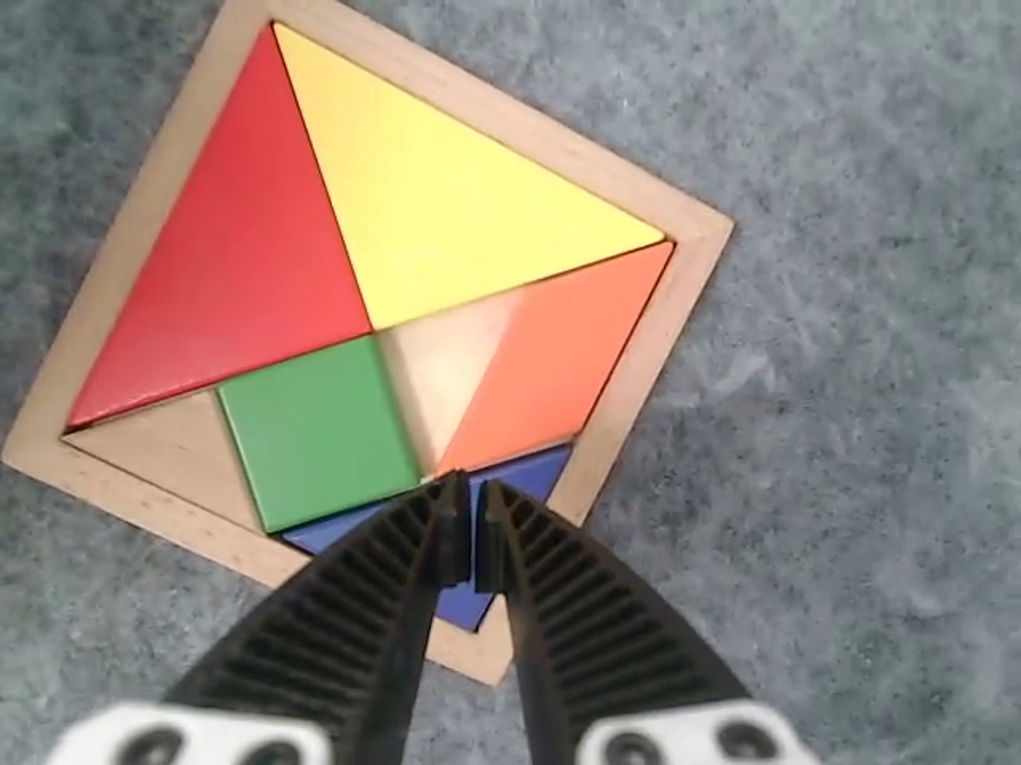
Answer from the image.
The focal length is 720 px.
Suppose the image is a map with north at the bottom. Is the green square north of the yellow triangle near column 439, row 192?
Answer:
yes
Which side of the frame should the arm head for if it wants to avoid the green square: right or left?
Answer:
right
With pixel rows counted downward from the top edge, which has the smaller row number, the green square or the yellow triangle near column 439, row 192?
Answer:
the yellow triangle
